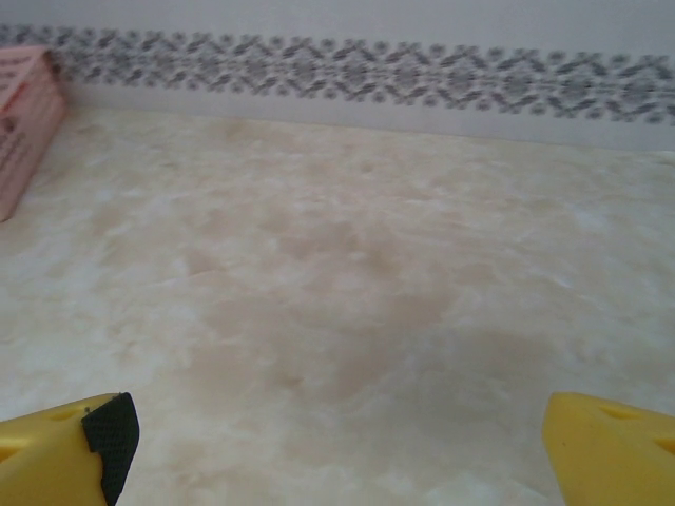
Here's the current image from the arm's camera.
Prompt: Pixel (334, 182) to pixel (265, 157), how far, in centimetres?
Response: Just about 10 cm.

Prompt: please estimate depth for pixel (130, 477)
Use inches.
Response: 10 in from the camera.

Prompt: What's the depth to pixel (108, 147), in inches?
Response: The camera is 20 in from pixel (108, 147).

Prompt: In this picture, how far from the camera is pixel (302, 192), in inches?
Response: About 17 in.

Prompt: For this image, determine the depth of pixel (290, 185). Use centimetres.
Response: I'd say 45 cm.

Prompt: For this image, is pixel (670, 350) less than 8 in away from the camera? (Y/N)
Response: N.

